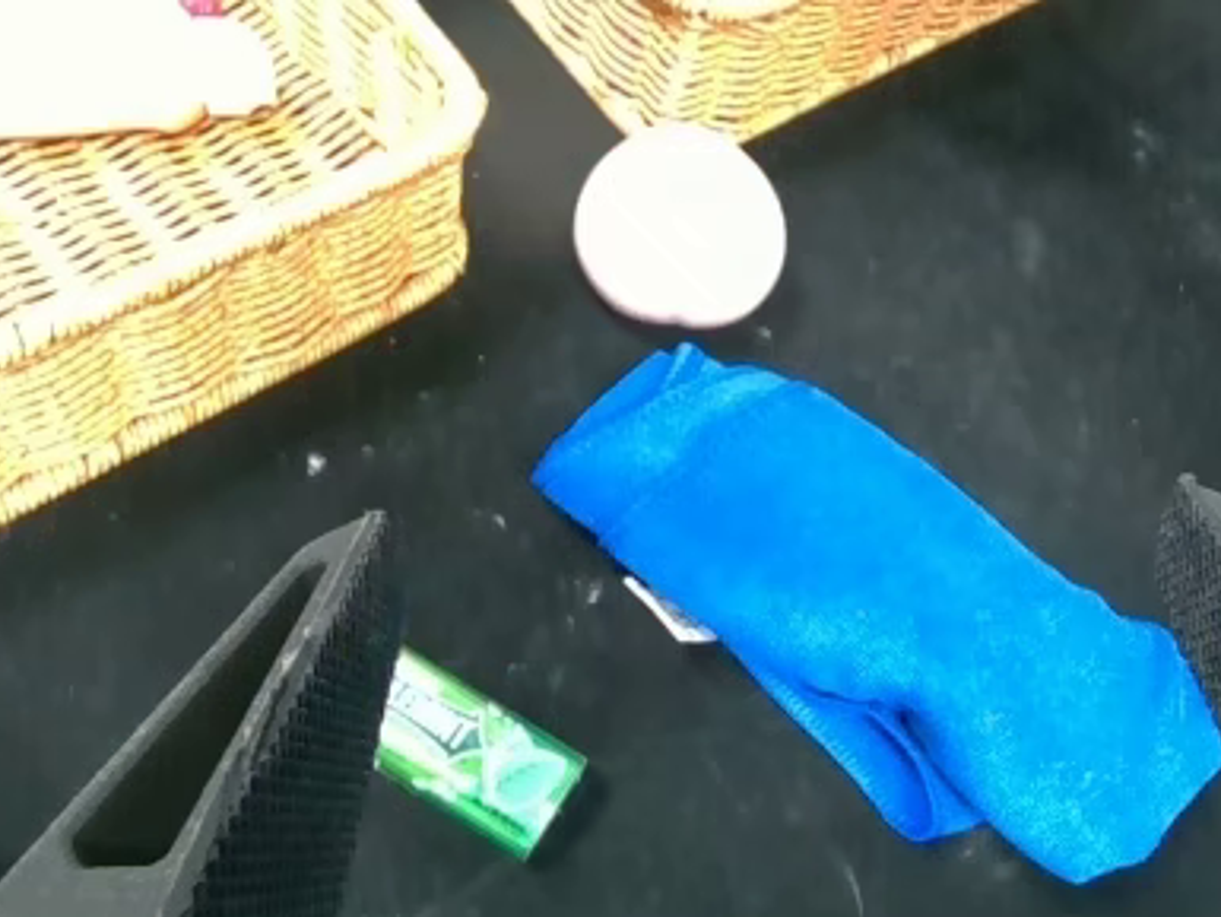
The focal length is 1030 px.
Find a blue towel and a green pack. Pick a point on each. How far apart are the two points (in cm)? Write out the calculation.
Blue towel: at (1003, 709), depth ≈ 26.6 cm
Green pack: at (467, 750), depth ≈ 26.5 cm
Gap across the image ≈ 13.9 cm
Depth gap = 26.6 - 26.5 = 0.1 cm
Distance = √(gap across the image² + depth gap²) = √(13.9² + 0.1²) = 13.9 cm
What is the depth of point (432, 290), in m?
0.336
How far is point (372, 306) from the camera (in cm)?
32.0
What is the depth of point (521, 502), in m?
0.318
